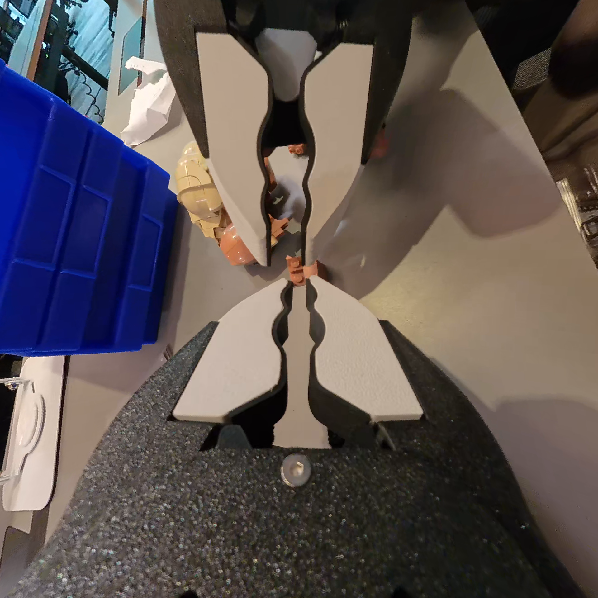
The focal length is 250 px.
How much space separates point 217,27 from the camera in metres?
0.093

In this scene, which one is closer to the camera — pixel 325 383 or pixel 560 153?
pixel 325 383

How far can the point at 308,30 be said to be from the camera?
0.103 m

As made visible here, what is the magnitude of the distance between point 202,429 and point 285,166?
24.2cm

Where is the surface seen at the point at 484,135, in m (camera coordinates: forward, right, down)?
(0.162, 0.120, -0.106)

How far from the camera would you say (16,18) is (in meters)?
3.500

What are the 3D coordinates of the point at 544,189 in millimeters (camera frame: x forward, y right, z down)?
(142, 139, -62)

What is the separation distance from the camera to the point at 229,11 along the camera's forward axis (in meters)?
0.095

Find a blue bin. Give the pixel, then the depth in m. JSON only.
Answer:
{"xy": [71, 226], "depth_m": 0.208}

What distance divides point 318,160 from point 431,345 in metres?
0.124

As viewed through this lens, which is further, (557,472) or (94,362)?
(94,362)

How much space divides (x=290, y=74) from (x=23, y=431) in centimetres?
57.5

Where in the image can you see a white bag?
(149, 103)

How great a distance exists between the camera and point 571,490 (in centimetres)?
11.5

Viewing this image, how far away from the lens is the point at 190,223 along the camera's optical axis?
299mm

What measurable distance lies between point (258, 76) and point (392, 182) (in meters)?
0.123

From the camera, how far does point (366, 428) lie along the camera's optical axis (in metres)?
0.061

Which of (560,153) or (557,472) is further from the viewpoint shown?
(560,153)

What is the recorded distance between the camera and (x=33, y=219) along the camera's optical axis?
189 millimetres
